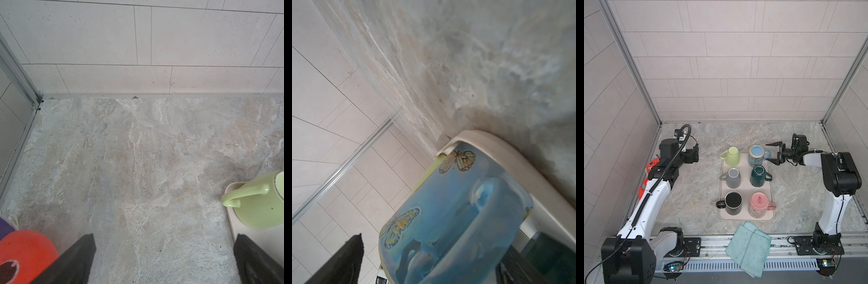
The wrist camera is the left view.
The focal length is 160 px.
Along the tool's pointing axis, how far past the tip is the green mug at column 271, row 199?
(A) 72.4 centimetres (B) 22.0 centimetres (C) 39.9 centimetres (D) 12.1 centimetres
D
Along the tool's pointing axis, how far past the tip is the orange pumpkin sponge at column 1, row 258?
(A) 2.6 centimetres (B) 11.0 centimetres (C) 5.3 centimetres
C
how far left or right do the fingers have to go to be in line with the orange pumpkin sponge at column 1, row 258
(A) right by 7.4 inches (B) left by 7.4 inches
B
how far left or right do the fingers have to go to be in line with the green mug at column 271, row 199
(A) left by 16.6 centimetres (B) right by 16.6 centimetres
B
